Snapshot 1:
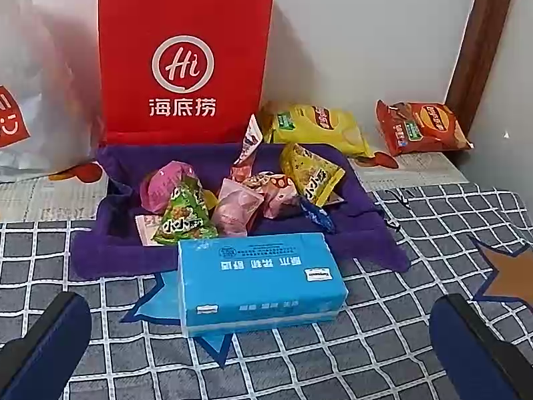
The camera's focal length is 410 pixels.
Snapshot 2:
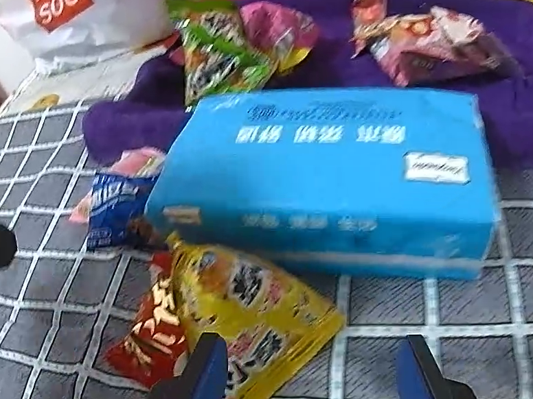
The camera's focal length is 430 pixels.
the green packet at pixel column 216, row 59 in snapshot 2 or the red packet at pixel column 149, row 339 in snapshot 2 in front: The red packet.
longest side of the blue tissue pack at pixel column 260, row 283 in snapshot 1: 15.5 centimetres.
